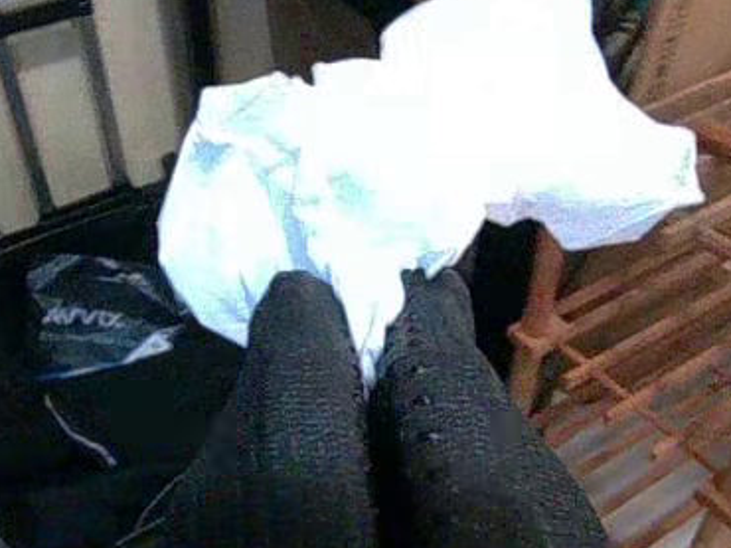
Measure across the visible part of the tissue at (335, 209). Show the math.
Actual size ≈ 7.1 cm
Opposite edges: (177, 293), (605, 67)
Size in pixels = sqrt((605 - 177)^2 + (293 - 67)^2) = 484 px
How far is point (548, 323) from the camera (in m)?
0.676
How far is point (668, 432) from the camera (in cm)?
61.2
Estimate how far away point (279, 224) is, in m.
0.101
